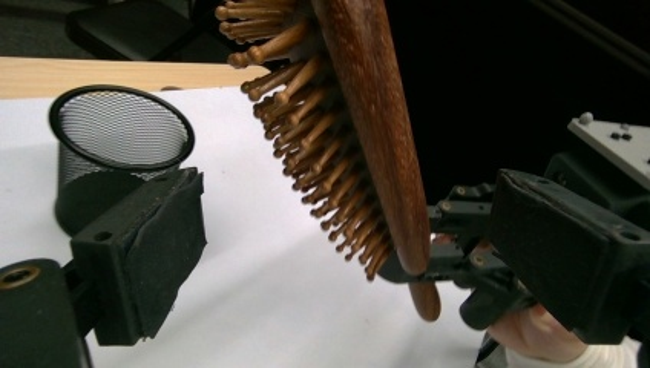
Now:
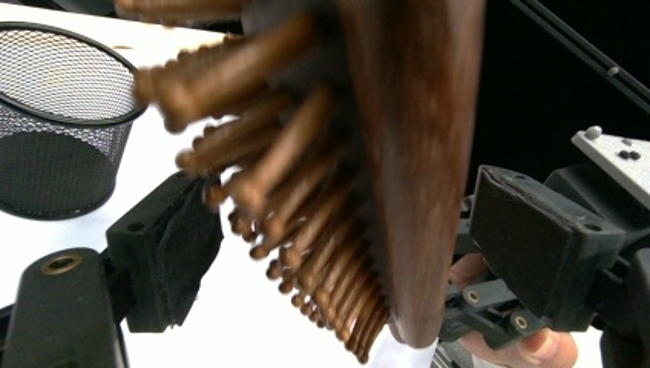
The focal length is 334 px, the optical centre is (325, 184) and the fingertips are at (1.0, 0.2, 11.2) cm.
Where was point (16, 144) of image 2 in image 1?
[81, 187]
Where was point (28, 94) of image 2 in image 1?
[96, 144]
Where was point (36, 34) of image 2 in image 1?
[105, 94]
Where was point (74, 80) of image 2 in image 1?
[132, 130]
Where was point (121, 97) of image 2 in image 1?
[171, 144]
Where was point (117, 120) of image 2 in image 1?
[167, 165]
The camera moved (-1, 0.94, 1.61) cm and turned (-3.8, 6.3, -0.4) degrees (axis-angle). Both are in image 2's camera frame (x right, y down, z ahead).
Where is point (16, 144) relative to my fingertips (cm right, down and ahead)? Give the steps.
Match in image 1: (81, 187)
Lens distortion: small
Without the rotation = (81, 187) rotated by (3.8, -6.3, 0.4) degrees = (19, 162)
Shift in y = 162 - 144 = 18 px
Pixels from centre = 162 - 184 = -22 px
Depth = (focal length * move down - pixels from centre * move ahead) / shift = (334 * 0.94 - (-22) * 1.61) / 18 = (313.96 - (-35.42)) / 18 = 349.38 / 18 = 19.4 cm
Right of the camera ≈ -18.1 cm
Down from the camera ≈ -2.3 cm
Offset = (right, down, depth) - fingertips = (-18.1, -2.3, 19.4) - (1.0, 0.2, 11.2) = (-19.1, -2.5, 8.2) cm
Between the fingers? no
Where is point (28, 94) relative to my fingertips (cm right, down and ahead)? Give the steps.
Match in image 1: (96, 144)
Lens distortion: small
Without the rotation = (96, 144) rotated by (3.8, -6.3, 0.4) degrees = (35, 115)
Shift in y = 115 - 94 = 21 px
Pixels from centre = 115 - 184 = -69 px
Depth = (focal length * move down - pixels from centre * move ahead) / shift = (334 * 0.94 - (-69) * 1.61) / 21 = (313.96 - (-111.09)) / 21 = 425.05 / 21 = 20.2 cm
Right of the camera = (x - centre x) * depth / focal length = (28 - 325) * 20.2 / 334 = -18.0 cm
Down from the camera = (y - centre y) * depth / focal length = (94 - 184) * 20.2 / 334 = -5.4 cm
Offset = (right, down, depth) - fingertips = (-18.0, -5.4, 20.2) - (1.0, 0.2, 11.2) = (-19.0, -5.6, 9.0) cm
Between the fingers? no
